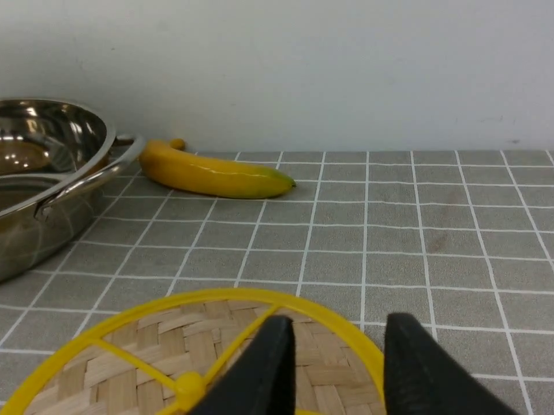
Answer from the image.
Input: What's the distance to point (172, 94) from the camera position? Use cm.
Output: 57.4 cm
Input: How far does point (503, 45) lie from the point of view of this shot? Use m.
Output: 0.493 m
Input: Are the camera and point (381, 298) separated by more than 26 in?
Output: Nope
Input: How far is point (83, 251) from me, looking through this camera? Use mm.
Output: 451 mm
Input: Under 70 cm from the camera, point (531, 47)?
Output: Yep
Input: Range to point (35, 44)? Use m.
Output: 0.566 m
